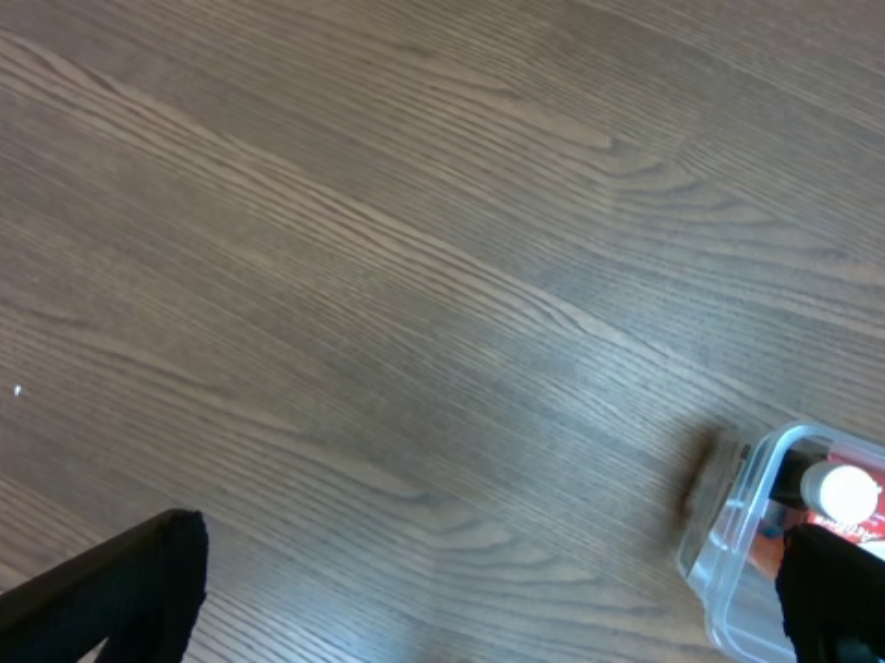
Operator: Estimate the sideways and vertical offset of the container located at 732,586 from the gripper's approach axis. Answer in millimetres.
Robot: 129 millimetres to the right, then 187 millimetres down
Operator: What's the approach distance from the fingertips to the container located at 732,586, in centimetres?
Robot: 15.4 centimetres
